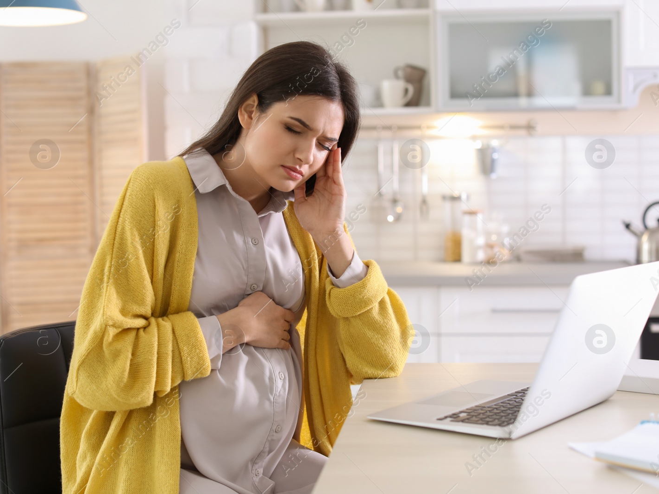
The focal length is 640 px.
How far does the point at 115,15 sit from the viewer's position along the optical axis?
9.90 ft

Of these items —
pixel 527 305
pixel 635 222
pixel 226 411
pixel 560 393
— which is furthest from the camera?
pixel 635 222

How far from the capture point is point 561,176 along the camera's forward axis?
297 centimetres

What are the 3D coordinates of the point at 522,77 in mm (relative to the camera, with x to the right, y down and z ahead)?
(803, -708, 2684)

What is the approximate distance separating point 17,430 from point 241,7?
6.99ft

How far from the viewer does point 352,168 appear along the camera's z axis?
9.81 feet

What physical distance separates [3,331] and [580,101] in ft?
8.89

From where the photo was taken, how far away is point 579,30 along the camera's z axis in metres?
2.65

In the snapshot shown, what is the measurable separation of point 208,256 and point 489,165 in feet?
6.82

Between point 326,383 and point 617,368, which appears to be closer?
point 617,368

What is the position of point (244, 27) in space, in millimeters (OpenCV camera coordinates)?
(-362, -935, 2725)

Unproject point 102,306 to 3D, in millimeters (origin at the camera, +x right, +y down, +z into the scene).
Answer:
(-346, 91, 974)

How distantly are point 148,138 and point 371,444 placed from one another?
2453 millimetres

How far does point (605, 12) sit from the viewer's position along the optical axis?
2.63m

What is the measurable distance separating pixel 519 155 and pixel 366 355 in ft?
6.79

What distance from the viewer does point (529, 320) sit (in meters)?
2.50

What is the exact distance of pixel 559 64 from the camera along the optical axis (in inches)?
105

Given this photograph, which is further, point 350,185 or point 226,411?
point 350,185

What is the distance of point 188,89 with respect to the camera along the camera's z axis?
109 inches

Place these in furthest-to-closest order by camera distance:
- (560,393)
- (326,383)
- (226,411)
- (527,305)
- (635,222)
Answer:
(635,222)
(527,305)
(326,383)
(226,411)
(560,393)

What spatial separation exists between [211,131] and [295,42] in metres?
0.24

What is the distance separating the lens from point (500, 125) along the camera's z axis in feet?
9.77

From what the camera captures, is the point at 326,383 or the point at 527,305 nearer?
the point at 326,383
